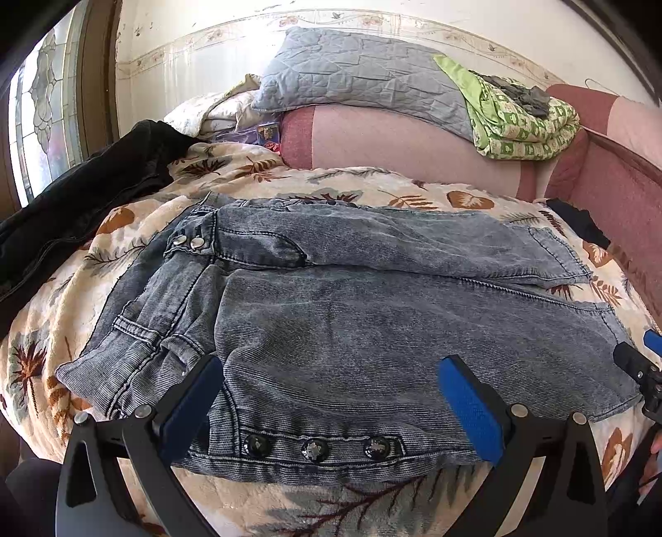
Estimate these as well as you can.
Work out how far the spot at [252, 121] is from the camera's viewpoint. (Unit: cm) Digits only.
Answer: 56.9
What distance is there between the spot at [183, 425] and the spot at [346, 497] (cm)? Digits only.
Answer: 9.7
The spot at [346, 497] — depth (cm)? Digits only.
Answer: 10.2
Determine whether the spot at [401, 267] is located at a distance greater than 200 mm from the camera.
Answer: yes
